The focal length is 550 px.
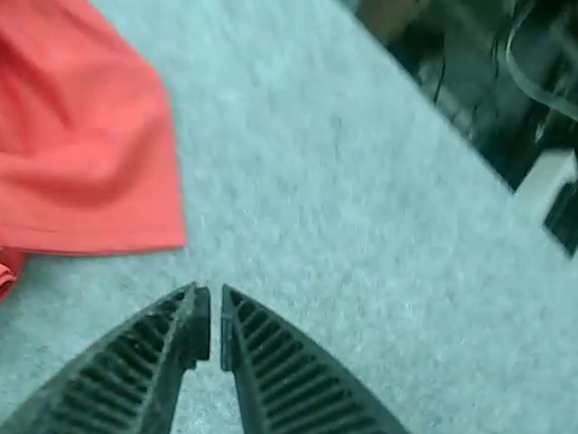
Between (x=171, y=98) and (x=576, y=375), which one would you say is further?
(x=576, y=375)

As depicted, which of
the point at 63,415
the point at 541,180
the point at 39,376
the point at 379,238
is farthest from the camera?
the point at 541,180

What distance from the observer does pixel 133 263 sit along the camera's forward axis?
299mm

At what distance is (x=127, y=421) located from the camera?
3.41 inches

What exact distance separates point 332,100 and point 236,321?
27.3 centimetres

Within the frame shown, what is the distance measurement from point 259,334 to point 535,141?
4.657ft

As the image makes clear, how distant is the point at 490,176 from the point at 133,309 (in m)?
0.269

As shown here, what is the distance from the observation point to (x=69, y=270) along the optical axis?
0.935ft

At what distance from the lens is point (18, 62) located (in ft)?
0.962

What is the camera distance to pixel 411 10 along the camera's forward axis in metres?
1.172

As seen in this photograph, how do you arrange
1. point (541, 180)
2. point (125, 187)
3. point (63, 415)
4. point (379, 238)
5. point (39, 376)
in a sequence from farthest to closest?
point (541, 180) > point (379, 238) > point (125, 187) > point (39, 376) > point (63, 415)

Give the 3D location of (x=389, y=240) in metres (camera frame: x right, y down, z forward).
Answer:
(0.066, 0.015, 0.366)

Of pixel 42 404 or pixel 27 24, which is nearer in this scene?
pixel 42 404

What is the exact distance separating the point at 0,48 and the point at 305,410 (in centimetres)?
28.5

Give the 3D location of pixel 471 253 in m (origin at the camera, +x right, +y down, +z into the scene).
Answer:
(0.125, 0.025, 0.388)

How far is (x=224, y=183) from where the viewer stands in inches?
12.99

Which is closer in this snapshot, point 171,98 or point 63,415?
point 63,415

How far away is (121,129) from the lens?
31.2cm

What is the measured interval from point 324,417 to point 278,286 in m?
0.238

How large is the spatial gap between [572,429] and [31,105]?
403mm

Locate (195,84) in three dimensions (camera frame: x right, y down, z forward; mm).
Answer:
(-58, -82, 337)

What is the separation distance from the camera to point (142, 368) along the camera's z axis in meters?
0.101

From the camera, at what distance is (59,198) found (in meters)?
0.285
